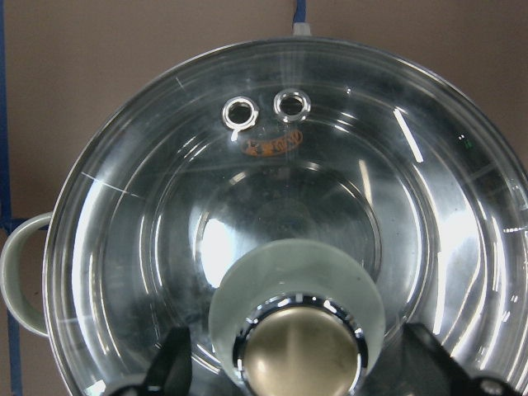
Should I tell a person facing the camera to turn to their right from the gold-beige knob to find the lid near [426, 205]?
no
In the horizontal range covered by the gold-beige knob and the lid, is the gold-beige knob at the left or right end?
left
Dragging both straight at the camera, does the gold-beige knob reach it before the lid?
yes
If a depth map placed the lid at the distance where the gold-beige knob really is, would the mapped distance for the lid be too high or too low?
too low
